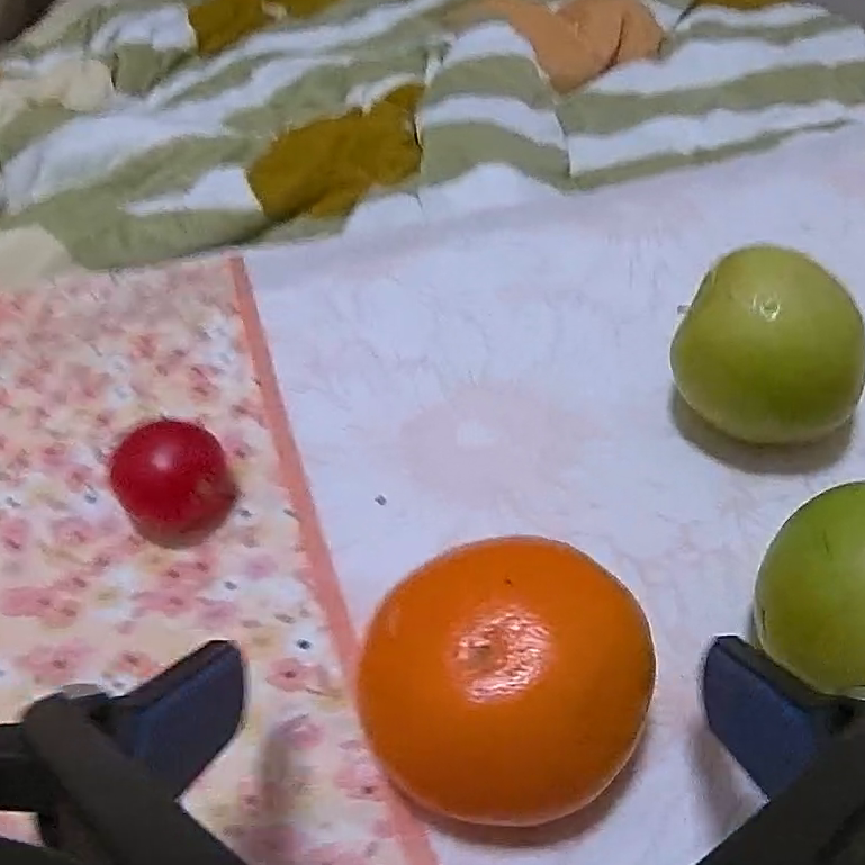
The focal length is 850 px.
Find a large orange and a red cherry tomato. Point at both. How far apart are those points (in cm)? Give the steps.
Large orange: at (508, 664), depth ≈ 14.4 cm
Red cherry tomato: at (171, 471), depth ≈ 20.5 cm
Offset in the image plane ≈ 8.9 cm
Depth offset = 20.5 − 14.4 = 6.1 cm
Straight-line distance = √(offset in the image plane² + depth offset²) = √(8.9² + 6.1²) = 10.8 cm
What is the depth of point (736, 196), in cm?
31.5
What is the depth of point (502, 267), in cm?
28.6
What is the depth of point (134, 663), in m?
0.190
